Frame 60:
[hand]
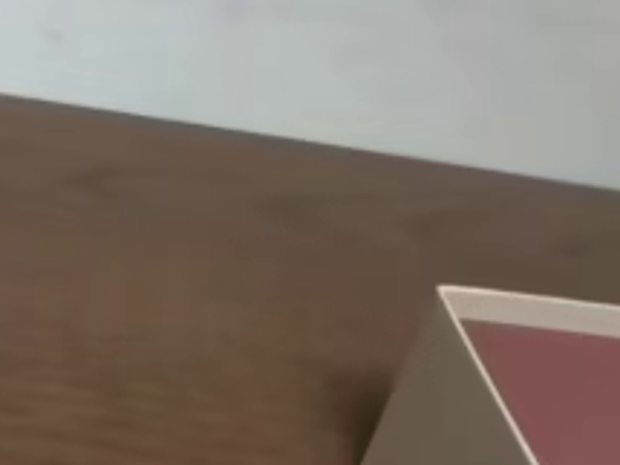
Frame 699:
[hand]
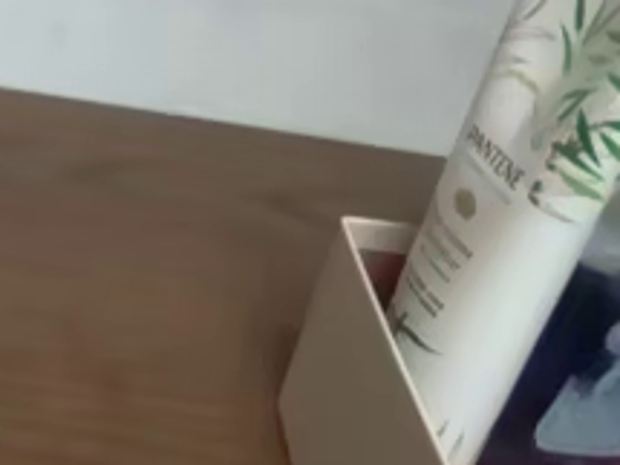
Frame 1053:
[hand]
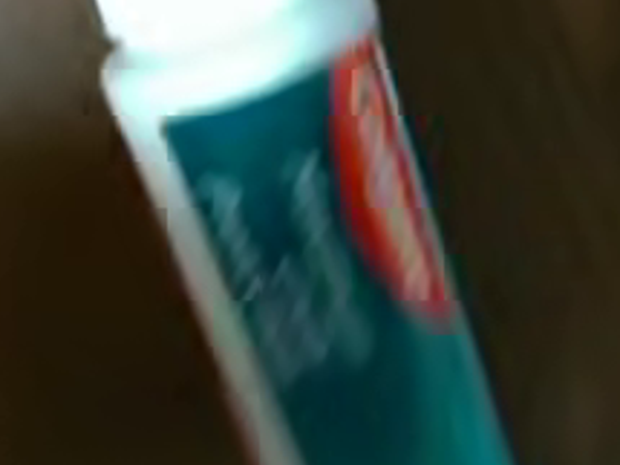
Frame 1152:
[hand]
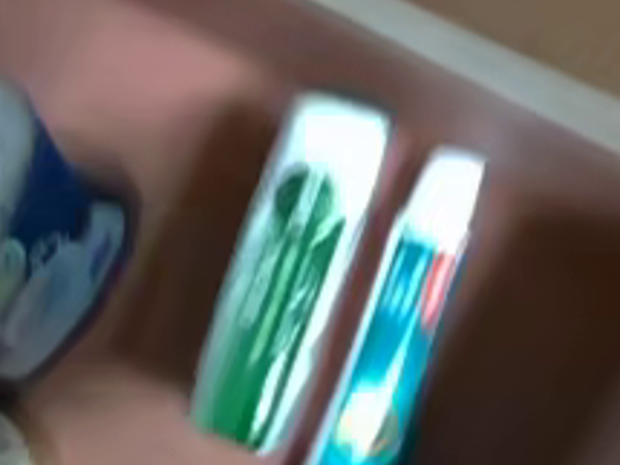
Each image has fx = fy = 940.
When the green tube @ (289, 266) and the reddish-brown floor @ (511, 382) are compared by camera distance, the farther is the reddish-brown floor.
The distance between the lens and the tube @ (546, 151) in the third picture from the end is 276 mm.
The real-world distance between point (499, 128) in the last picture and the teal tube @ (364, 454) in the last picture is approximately 95 mm.
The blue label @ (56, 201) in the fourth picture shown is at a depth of 219 mm.
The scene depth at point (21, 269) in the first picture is 426 mm.
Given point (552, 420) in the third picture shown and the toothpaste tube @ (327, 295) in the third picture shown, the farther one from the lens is point (552, 420) in the third picture shown.
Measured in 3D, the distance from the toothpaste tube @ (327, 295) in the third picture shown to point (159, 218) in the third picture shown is 23 mm.
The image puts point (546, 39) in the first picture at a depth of 655 mm.
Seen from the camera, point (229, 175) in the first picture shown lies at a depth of 573 mm.
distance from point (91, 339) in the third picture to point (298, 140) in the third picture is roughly 36 mm
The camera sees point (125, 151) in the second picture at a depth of 553 mm.
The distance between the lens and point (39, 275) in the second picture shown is 420 mm.
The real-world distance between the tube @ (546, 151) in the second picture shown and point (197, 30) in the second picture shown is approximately 362 mm.
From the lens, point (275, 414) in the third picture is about 79 mm away.
